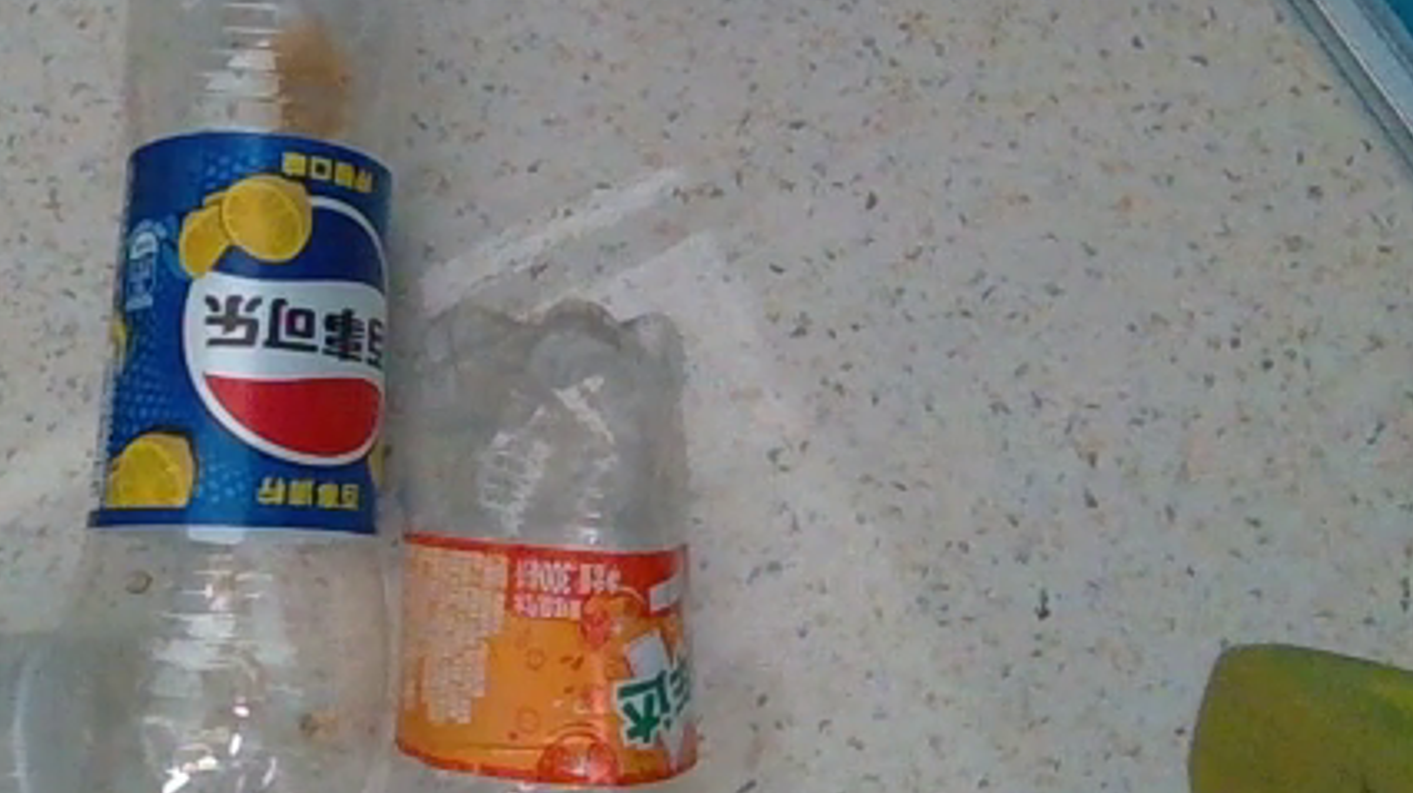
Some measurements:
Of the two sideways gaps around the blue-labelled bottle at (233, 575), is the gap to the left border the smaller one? yes
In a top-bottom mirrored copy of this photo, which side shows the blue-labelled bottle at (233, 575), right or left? left
